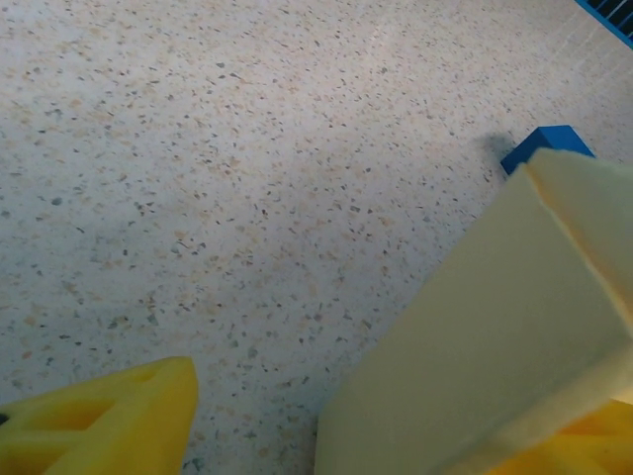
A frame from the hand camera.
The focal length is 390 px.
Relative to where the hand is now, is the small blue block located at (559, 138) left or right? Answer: right
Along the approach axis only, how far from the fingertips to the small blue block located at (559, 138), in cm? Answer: 15.8cm
